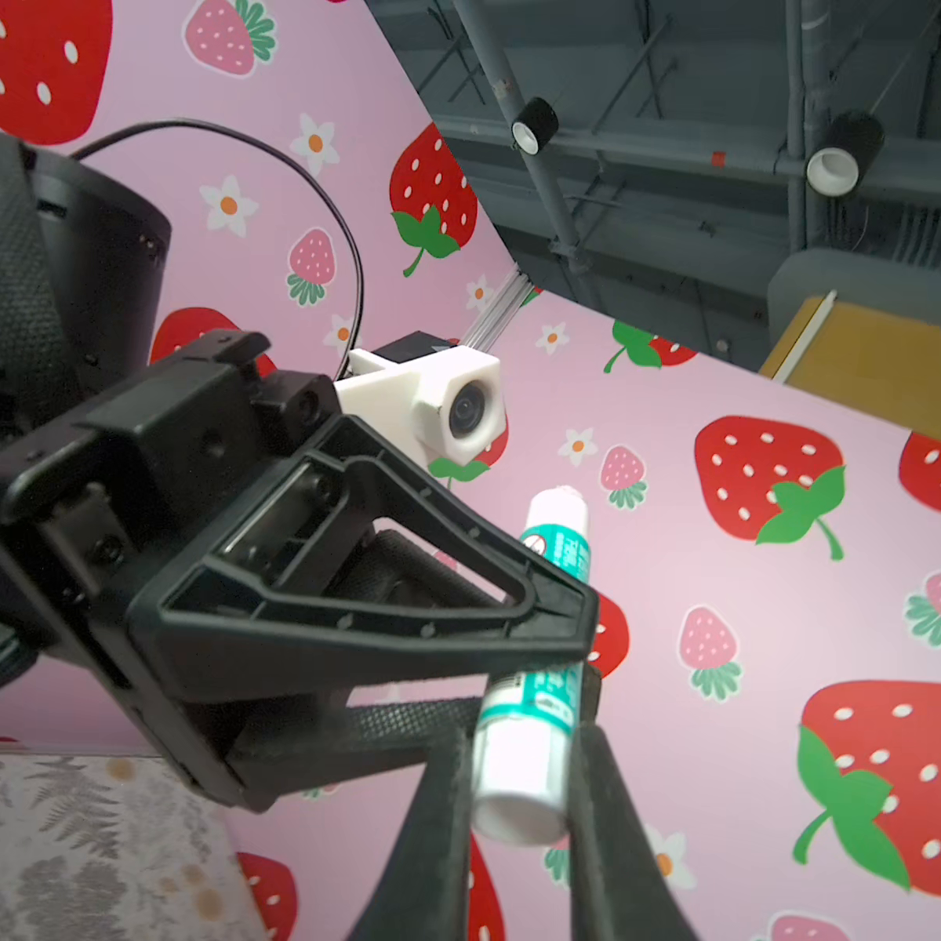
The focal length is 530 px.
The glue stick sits 0.8cm from the gripper's fingertips.
